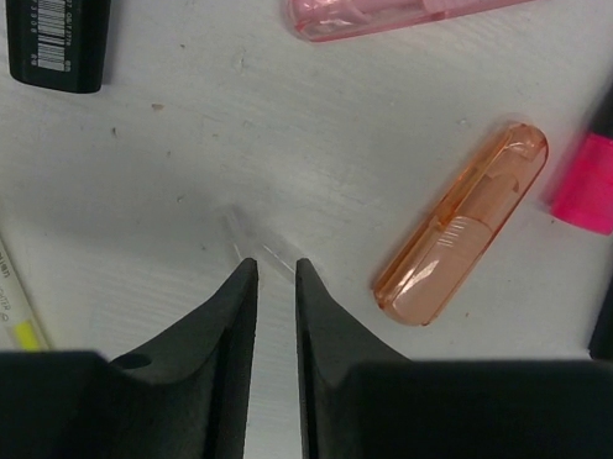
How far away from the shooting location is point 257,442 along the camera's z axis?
0.724 ft

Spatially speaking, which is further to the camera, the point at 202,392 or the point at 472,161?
the point at 472,161

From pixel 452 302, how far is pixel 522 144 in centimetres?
7.2

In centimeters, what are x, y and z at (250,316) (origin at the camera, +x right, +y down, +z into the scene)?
(-1.5, 2.3, 12.8)

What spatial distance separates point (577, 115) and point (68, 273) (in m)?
0.189

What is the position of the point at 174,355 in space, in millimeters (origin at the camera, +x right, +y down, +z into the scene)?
(-22, 21, 80)

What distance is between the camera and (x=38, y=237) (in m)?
0.159

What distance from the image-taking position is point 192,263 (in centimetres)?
17.3

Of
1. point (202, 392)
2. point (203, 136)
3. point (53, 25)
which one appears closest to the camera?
point (202, 392)

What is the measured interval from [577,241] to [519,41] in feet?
0.294

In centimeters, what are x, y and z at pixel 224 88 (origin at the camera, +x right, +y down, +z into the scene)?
(-2.6, -4.4, 14.7)

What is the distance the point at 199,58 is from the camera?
0.142 meters

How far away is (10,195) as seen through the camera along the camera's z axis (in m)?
0.151

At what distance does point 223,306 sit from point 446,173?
0.341 feet

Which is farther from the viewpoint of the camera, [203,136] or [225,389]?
[203,136]

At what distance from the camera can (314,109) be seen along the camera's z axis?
155mm

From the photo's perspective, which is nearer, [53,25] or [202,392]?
[202,392]

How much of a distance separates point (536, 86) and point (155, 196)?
5.33 inches

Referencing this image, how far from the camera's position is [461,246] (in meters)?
0.174

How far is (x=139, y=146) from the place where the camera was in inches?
5.94

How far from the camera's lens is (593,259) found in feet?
0.673

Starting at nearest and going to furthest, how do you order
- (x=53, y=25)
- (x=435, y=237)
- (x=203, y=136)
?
(x=53, y=25)
(x=203, y=136)
(x=435, y=237)

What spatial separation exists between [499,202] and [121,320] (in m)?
0.144
